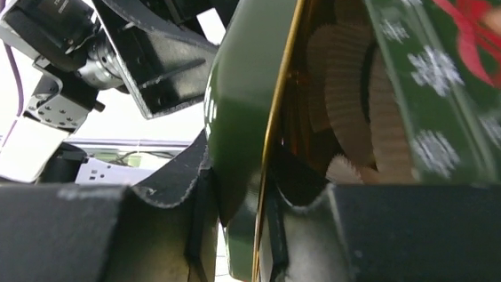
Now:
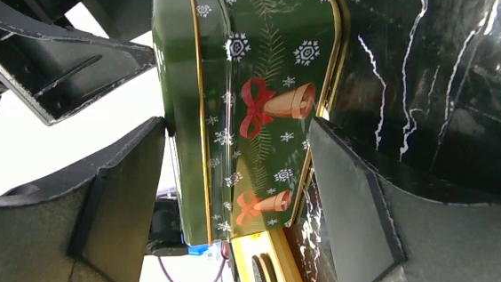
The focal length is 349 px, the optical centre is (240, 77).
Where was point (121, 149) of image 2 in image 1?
on the gripper
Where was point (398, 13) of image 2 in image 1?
out of view
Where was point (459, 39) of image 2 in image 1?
out of view
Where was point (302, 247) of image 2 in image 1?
out of view
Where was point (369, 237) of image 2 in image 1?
on the gripper
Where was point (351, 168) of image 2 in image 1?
on the gripper
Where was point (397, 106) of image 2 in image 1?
out of view
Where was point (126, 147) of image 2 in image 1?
on the gripper
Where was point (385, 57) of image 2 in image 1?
out of view
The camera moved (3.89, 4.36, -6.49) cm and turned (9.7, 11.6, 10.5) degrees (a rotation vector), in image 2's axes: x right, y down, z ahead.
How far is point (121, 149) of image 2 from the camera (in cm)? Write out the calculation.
In image 1: it moves with the camera, so can't triangulate
Depth by eye ≈ 10.1 cm
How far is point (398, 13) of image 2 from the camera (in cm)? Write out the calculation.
In image 1: out of view, so can't triangulate
Depth by eye ≈ 10.0 cm
